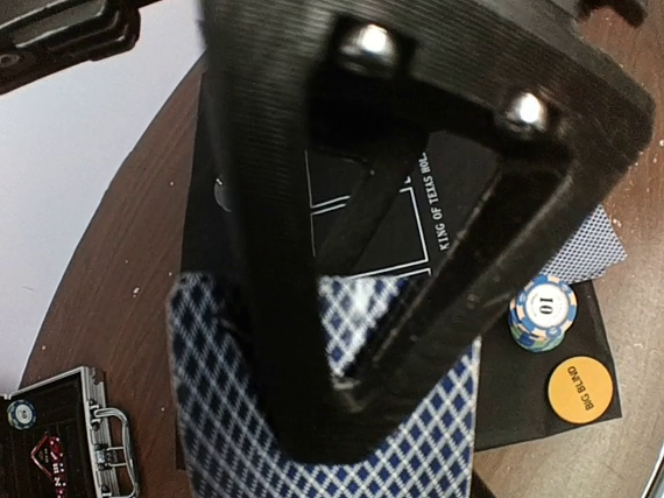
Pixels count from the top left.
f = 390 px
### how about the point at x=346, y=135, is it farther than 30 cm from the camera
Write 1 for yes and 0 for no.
0

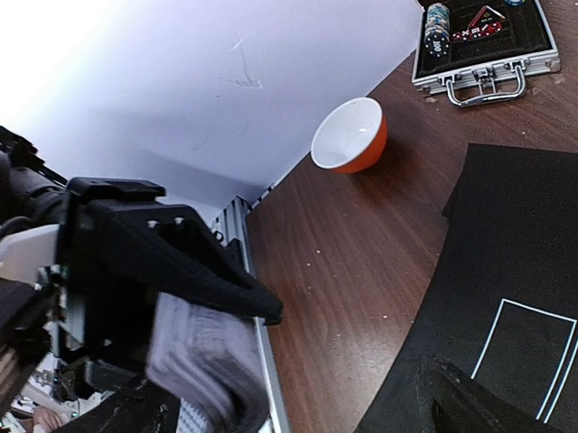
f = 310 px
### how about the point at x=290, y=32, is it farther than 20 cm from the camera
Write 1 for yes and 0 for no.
1

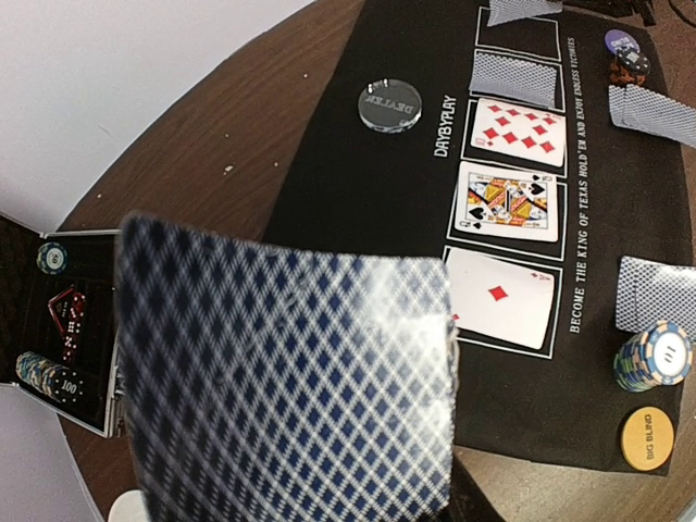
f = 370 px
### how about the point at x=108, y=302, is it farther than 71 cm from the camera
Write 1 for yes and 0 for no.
0

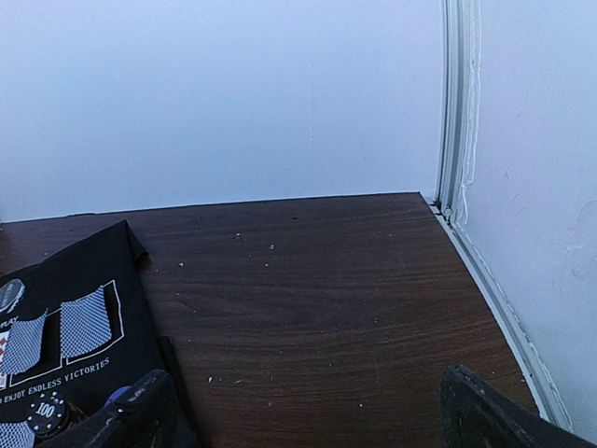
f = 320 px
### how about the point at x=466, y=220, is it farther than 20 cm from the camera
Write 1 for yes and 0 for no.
1

